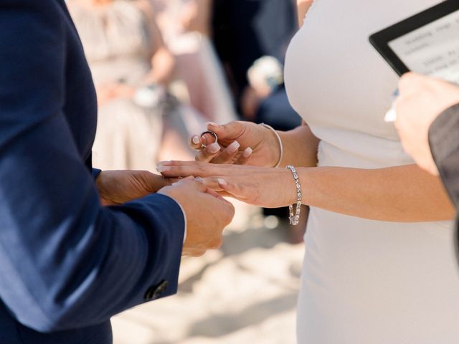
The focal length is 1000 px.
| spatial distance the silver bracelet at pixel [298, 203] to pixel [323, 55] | 0.178 metres |
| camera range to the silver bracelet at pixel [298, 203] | 1.148 metres |
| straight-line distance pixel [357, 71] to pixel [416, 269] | 0.238 metres |
